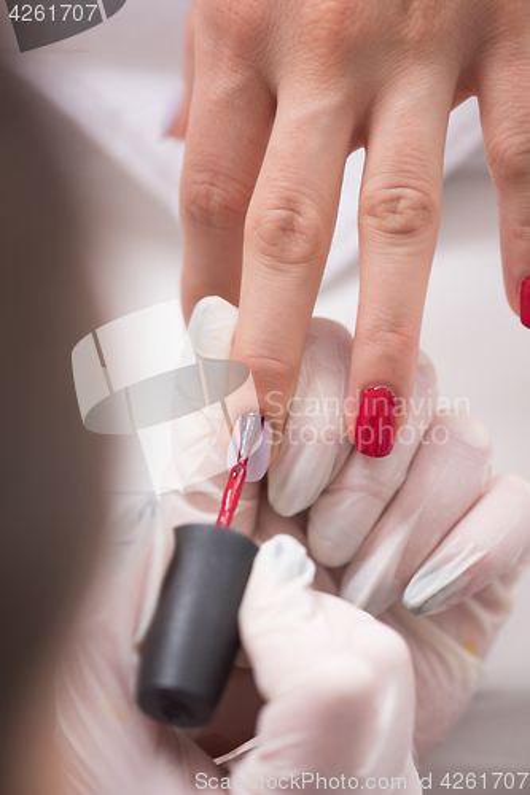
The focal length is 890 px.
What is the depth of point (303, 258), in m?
0.216
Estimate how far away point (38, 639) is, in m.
0.163
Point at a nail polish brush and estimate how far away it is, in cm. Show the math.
Location: (201, 606)
Endpoints: (169, 721), (252, 412)
Apparent size = √((252 - 169)² + (721 - 412)²) = 320 px
Actual size ≈ 5.8 cm
Depth = focal length · actual size / apparent size = 890 · 5.8 / 320 = 16.1 cm
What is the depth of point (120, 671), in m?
0.167
